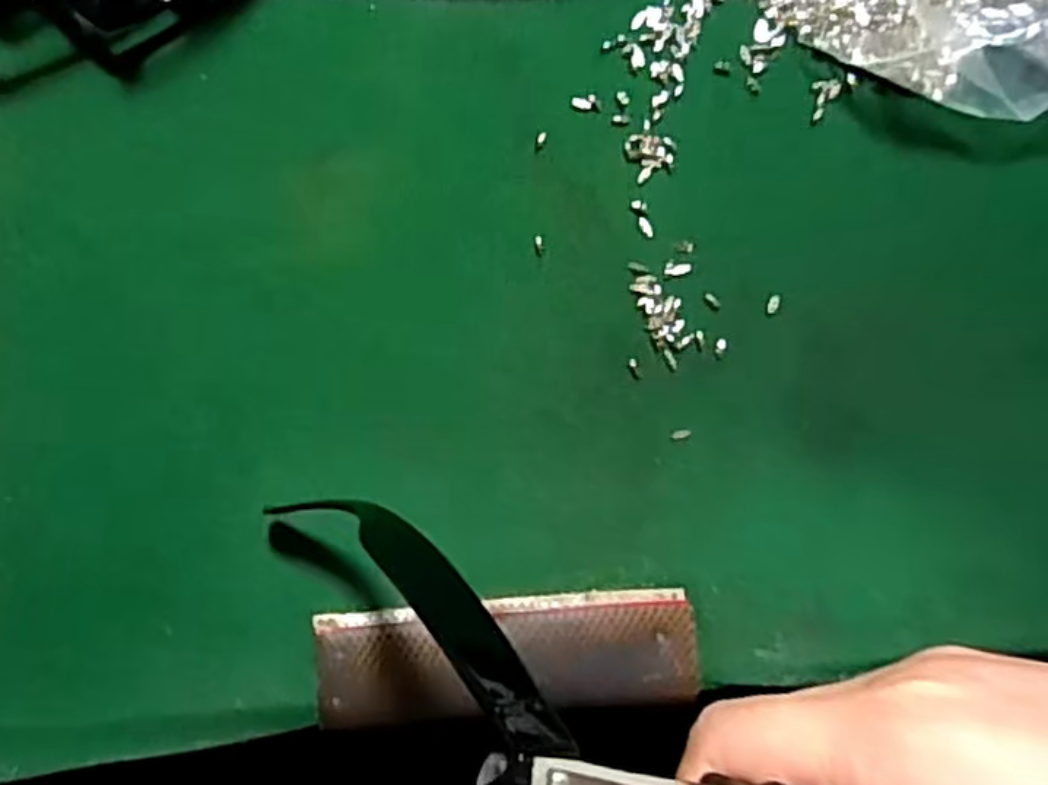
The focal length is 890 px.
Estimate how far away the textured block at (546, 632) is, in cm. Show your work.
Endpoints: (315, 673), (698, 641)
Actual size ≈ 11.9 cm
Size in the image = sqrt((698 - 315)^2 + (673 - 641)^2) = 384 px
Distance = focal length * actual size / size in the image = 890 * 11.9 / 384 = 27.6 cm
